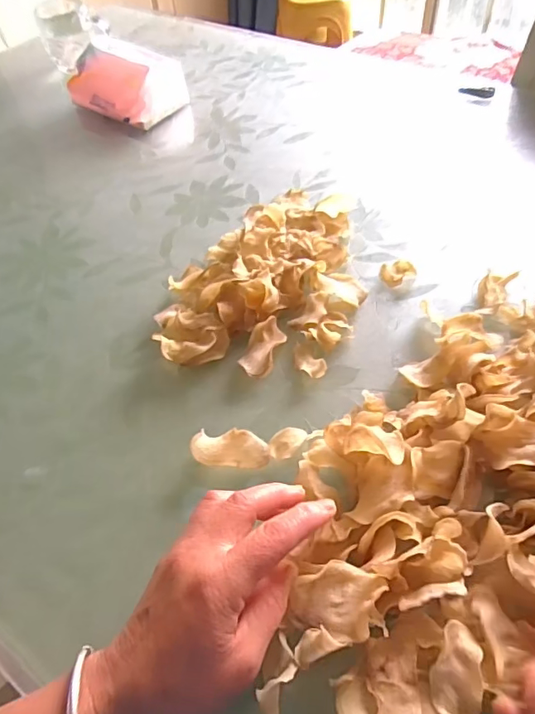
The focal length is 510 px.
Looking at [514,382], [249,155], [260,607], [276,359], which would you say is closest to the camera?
[260,607]

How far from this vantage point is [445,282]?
464mm

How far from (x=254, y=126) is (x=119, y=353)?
0.38 metres

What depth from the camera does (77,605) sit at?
31.1cm

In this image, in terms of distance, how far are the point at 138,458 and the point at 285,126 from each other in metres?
0.47

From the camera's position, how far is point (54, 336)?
0.45 meters

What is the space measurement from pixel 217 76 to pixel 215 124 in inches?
5.52

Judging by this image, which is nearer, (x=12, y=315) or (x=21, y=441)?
(x=21, y=441)

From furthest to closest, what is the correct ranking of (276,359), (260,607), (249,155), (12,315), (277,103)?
(277,103)
(249,155)
(12,315)
(276,359)
(260,607)

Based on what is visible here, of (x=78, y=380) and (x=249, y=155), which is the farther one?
(x=249, y=155)

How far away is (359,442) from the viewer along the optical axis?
31.9 cm

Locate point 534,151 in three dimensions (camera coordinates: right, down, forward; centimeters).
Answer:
(30.4, -23.4, 57.6)

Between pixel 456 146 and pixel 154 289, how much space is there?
0.40m

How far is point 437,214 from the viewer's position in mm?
518

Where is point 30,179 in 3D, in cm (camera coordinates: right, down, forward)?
(-28.2, -21.1, 60.0)

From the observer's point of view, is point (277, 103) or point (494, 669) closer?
point (494, 669)

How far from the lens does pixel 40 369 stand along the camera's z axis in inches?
16.98

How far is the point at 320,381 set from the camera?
40.1cm

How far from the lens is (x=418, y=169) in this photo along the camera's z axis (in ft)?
1.86

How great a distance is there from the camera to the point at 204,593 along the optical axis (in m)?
0.24

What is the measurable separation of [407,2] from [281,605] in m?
2.73

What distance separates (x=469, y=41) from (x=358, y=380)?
157.1cm

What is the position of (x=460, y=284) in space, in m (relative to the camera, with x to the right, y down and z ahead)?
(0.176, -0.066, 0.461)
